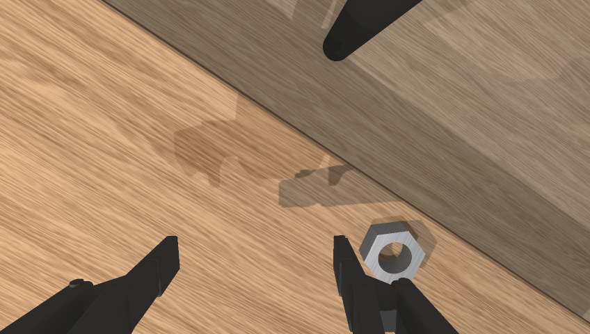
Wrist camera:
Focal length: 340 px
Fingers closer to the nut at (397,264) or the spot at (90,56)? The nut at (397,264).
what's the forward distance to the spot at (234,252) from the fingertips along the gripper's axis Roughly 8.5 centimetres.
I'm aiming for the spot at (234,252): left or right from here? Left.
